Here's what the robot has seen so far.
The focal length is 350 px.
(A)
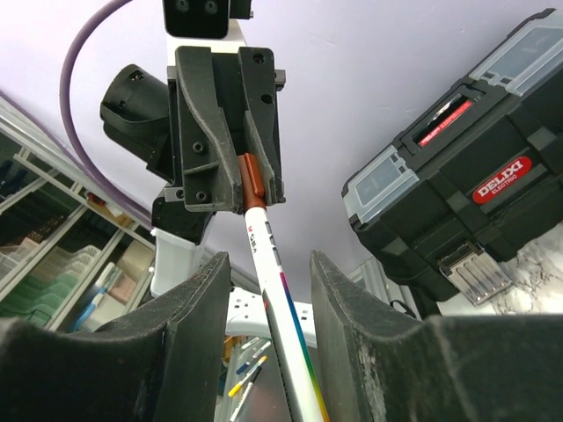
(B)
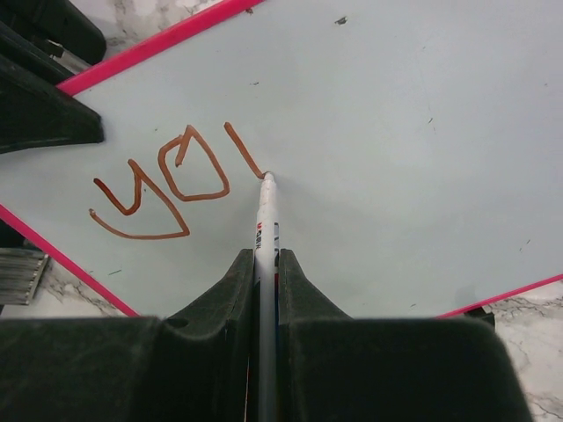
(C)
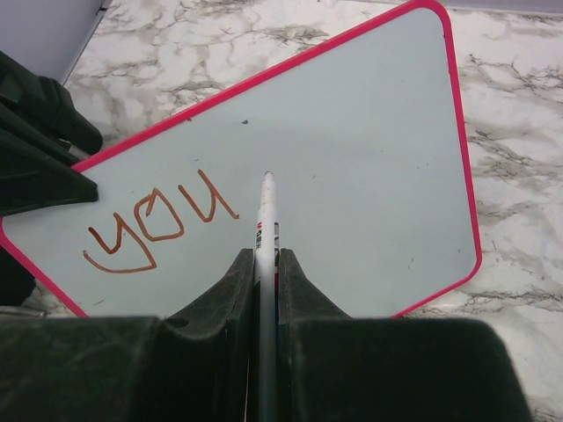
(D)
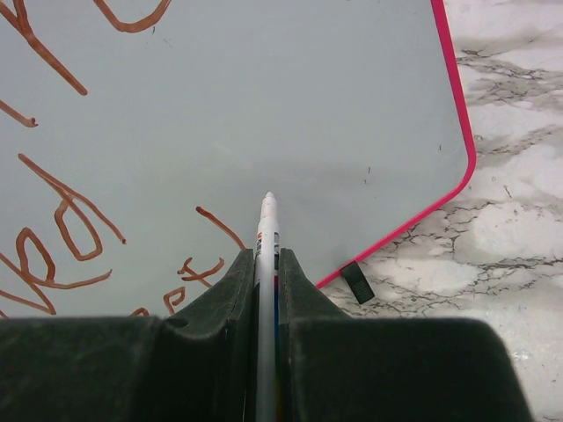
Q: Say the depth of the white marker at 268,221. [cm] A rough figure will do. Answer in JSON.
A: {"answer_cm": 16}
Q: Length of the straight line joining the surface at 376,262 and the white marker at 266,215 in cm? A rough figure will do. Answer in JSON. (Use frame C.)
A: {"answer_cm": 20}
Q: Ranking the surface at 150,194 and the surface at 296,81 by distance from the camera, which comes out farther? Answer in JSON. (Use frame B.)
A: {"answer": "surface at 150,194"}
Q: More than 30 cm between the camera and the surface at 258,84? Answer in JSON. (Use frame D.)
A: {"answer": false}
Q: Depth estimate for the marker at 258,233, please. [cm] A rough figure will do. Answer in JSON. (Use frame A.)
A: {"answer_cm": 14}
